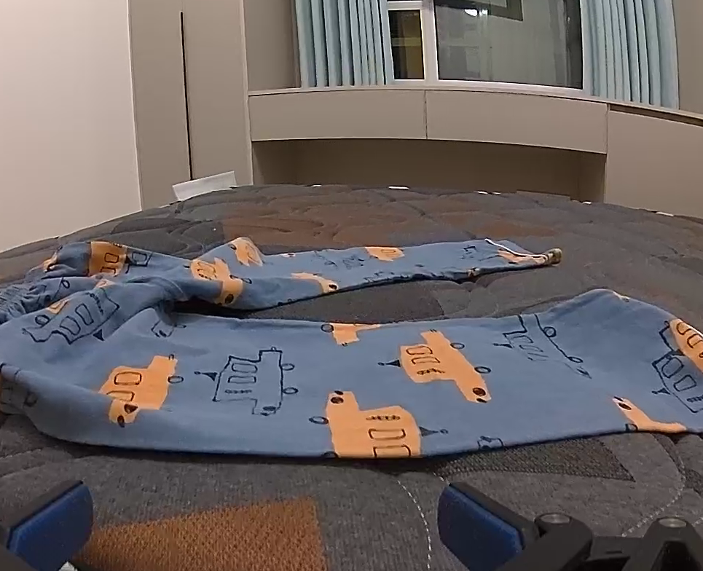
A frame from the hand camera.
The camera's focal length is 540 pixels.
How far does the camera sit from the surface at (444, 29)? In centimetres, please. It's about 260.1 centimetres away.
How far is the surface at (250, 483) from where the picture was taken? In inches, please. About 7.6 inches from the camera.
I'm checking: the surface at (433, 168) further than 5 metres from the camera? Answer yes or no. No
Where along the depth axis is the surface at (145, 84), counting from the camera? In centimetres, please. It's roughly 220.7 centimetres from the lens.
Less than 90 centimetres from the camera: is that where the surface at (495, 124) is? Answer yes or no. No
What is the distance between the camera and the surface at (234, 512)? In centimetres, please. It's 17.7 centimetres away.
